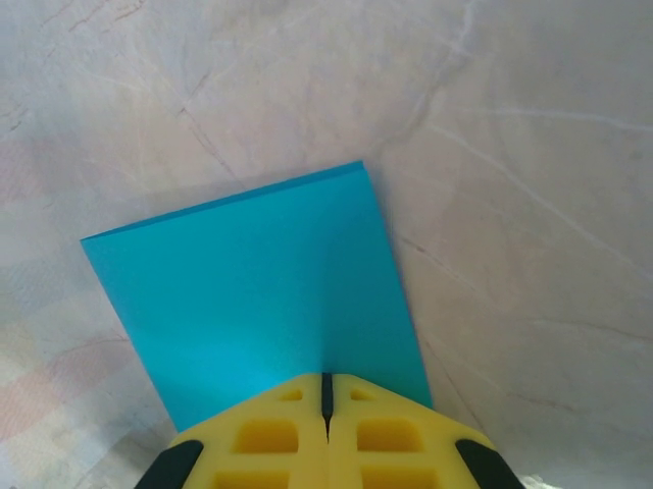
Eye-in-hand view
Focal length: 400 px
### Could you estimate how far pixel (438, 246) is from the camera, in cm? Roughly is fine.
7

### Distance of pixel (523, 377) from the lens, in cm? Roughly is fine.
7

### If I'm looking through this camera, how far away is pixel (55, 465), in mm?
244

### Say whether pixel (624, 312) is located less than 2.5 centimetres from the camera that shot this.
No.

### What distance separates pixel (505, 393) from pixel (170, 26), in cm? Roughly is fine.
10

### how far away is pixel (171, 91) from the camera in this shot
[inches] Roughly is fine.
4

